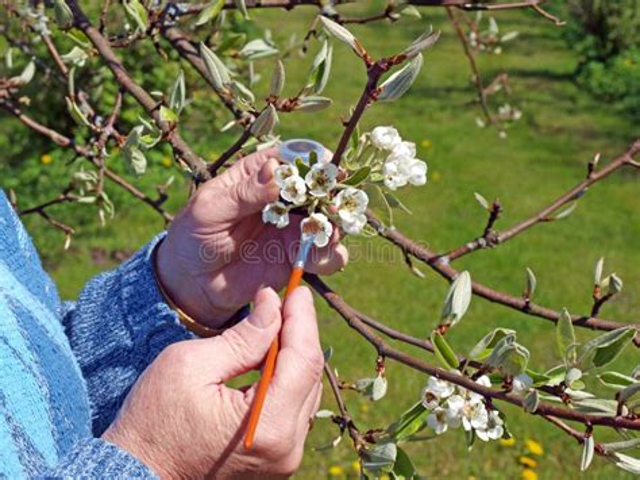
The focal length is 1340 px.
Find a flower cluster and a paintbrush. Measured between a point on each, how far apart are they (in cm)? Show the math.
Flower cluster: pixel (344, 184), depth ≈ 89.1 cm
Paintbrush: pixel (274, 344), depth ≈ 92.6 cm
Gap in the image plane ≈ 11.9 cm
Depth gap = 92.6 - 89.1 = 3.5 cm
Straight-line distance = sqrt(gap in the image plane^2 + depth gap^2) = sqrt(11.9^2 + 3.5^2) = 12.4 cm
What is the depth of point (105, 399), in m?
1.090
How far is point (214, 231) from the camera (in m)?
1.032
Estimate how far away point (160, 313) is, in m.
1.075
